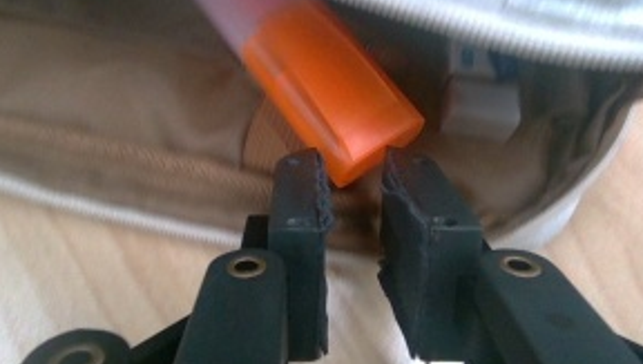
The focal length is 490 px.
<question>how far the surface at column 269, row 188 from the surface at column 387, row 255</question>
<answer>About 4.1 cm apart.</answer>
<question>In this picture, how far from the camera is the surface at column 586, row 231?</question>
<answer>It's roughly 12.7 cm from the lens.</answer>
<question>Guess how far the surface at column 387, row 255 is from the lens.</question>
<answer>Roughly 9.2 cm from the viewpoint.</answer>
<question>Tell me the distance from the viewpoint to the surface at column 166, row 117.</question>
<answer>It's about 13.0 cm away.</answer>
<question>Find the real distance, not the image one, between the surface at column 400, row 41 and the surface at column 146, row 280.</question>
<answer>About 9.4 cm.</answer>
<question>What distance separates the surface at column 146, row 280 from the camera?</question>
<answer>12.0 cm, roughly.</answer>
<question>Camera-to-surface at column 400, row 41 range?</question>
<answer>Somewhere near 13.8 cm.</answer>
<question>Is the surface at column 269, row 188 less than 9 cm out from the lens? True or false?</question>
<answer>False.</answer>
